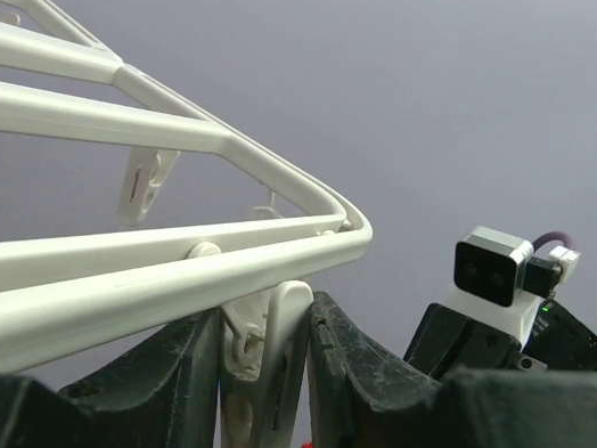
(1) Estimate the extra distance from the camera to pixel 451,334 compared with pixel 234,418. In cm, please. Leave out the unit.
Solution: 18.4
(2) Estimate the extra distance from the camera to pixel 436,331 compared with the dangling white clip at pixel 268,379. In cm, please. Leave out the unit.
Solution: 19.4
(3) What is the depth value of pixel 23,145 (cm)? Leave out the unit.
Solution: 58.9
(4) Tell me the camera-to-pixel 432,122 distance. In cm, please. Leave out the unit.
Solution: 63.7
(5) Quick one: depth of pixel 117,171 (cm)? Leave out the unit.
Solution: 60.9
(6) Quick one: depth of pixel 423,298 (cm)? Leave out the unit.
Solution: 69.1
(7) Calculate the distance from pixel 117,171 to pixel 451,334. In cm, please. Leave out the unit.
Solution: 45.9
